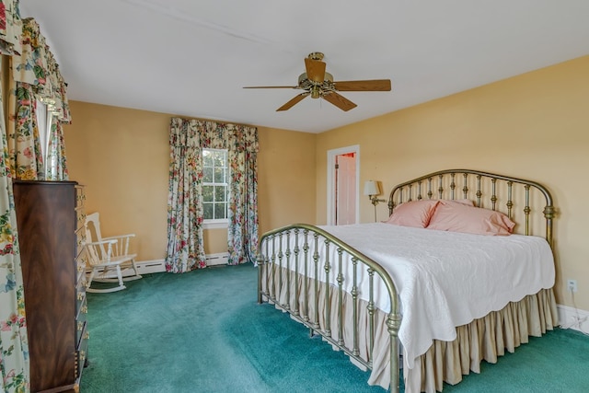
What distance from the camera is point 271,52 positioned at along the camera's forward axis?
2547 millimetres

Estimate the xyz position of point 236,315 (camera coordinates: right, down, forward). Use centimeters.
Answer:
(-58, 119, 291)

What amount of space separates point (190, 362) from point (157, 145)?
336 cm

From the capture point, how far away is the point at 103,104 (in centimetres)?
407

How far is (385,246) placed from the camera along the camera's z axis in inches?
89.9

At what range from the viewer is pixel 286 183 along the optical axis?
18.7 ft

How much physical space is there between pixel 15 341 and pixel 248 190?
3963 mm

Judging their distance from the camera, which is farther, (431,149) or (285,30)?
(431,149)

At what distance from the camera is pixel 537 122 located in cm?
290

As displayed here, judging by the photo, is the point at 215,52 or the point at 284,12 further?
the point at 215,52

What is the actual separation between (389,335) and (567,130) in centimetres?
267

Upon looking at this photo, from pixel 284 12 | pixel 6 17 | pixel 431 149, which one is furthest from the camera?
pixel 431 149

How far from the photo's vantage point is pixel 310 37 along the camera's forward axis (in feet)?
7.53

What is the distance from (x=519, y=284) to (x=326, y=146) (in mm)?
4024

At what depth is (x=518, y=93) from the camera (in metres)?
3.04

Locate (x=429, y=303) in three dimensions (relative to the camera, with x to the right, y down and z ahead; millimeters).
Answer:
(784, 621, 1688)

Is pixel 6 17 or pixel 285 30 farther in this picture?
pixel 285 30

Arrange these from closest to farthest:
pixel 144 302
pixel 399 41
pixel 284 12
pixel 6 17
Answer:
pixel 6 17 → pixel 284 12 → pixel 399 41 → pixel 144 302

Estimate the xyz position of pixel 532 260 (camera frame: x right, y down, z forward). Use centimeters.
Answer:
(202, 54, 246)

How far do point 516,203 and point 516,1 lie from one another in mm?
2003

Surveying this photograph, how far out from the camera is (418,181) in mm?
4031

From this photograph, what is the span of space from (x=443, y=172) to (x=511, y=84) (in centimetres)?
115

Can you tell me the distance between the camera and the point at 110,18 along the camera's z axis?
208cm
